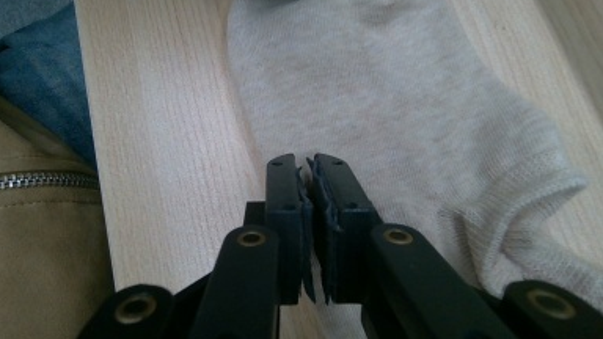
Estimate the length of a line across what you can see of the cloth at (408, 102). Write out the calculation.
Actual span ≈ 13.1 cm
Opposite edges: (235, 0), (568, 198)
Span in the image = √((568 - 235)² + (198 - 0)²) = 387 px
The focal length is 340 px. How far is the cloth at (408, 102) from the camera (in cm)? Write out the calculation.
Depth = focal length · actual span / span in the image = 340 · 13.1 / 387 = 11.5 cm
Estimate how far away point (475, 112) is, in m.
0.115
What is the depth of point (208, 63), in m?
0.130
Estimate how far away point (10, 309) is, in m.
0.129
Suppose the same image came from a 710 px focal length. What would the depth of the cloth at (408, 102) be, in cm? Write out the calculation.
Depth = focal length · actual span / span in the image = 710 · 13.1 / 387 = 24.0 cm
